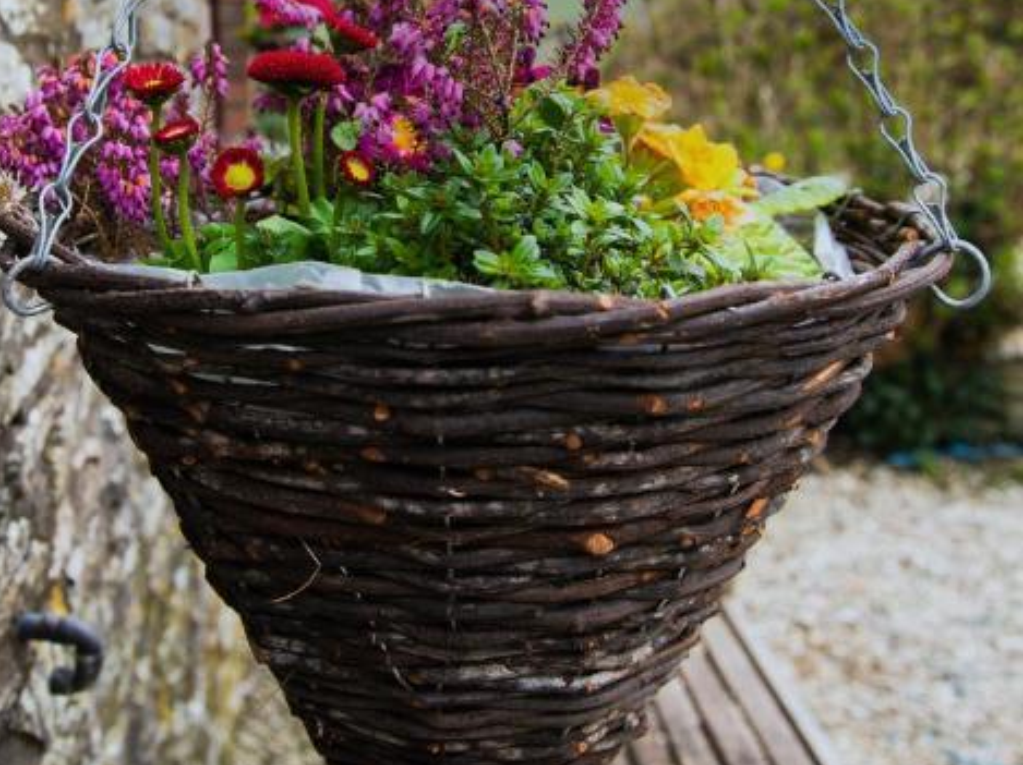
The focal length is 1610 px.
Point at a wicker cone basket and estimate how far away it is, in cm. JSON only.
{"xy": [480, 513], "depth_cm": 57.0}
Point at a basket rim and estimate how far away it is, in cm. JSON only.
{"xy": [485, 304], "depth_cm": 52.9}
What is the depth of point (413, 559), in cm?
58.4
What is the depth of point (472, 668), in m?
0.610
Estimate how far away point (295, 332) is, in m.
0.536
